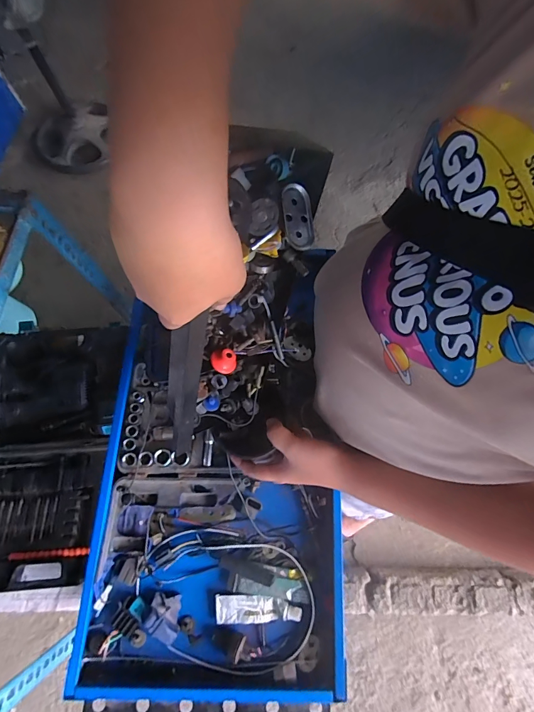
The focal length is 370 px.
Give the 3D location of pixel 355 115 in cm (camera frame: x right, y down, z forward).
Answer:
(42.4, -114.4, 167.4)

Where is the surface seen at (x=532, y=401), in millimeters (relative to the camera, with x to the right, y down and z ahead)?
(136, 23, 180)

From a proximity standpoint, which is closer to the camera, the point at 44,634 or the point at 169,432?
the point at 169,432

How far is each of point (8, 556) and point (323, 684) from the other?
0.739m

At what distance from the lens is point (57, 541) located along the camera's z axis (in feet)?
2.830

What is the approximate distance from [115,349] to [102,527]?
1.815 feet

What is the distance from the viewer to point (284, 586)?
52.1cm

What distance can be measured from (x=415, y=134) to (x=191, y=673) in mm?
2048

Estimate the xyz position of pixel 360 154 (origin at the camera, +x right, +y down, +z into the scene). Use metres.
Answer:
(0.462, -0.983, 1.719)

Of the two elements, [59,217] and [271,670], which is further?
[59,217]

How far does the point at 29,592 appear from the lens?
83.5cm

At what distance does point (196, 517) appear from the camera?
1.840 feet

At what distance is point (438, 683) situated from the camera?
1.061m

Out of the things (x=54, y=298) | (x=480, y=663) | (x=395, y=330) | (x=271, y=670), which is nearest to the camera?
(x=395, y=330)

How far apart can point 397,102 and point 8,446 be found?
2.009 m

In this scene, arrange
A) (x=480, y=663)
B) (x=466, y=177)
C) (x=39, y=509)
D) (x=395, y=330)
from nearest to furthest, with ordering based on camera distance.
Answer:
1. (x=466, y=177)
2. (x=395, y=330)
3. (x=39, y=509)
4. (x=480, y=663)

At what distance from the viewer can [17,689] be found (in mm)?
512

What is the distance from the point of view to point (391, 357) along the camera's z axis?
27.5 cm

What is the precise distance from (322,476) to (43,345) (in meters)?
0.837

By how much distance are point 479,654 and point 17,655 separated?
1349 mm

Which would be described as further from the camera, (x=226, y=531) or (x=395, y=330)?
(x=226, y=531)

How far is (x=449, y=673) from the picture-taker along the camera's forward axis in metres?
1.068

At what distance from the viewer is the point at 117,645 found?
0.512 m
